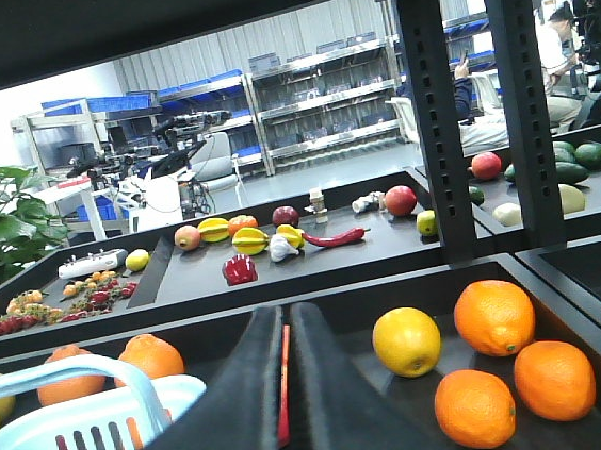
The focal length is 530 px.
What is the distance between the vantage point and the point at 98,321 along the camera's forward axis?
970 mm

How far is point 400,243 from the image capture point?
120.3 cm

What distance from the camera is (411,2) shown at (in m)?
0.755

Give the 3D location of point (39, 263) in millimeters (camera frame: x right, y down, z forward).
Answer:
(-781, 115, 1581)

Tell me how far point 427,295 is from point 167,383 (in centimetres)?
46.7

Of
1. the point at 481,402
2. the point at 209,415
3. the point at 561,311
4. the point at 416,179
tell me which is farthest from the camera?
the point at 416,179

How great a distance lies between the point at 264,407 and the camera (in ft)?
0.256

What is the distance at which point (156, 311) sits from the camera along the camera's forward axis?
0.961m

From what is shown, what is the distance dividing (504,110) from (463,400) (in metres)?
0.484

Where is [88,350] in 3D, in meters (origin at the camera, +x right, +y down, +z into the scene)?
(-0.344, 0.205, 0.864)

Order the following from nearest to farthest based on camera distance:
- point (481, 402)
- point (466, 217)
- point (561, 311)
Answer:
point (481, 402), point (561, 311), point (466, 217)

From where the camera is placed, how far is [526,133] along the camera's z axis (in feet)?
2.592

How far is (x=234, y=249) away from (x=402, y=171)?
53.8 cm

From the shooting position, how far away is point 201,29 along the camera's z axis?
121.6 centimetres

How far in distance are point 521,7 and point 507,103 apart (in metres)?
0.135

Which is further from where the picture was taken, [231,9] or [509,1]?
[231,9]

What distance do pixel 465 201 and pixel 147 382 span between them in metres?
0.616

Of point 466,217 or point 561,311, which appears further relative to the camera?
point 466,217

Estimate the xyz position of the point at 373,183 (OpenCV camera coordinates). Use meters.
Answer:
(0.216, -0.123, 1.585)

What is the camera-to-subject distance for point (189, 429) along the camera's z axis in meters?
0.071

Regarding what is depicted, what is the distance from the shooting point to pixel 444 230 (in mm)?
841

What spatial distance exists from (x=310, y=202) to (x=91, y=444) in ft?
3.780

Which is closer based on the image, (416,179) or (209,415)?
(209,415)
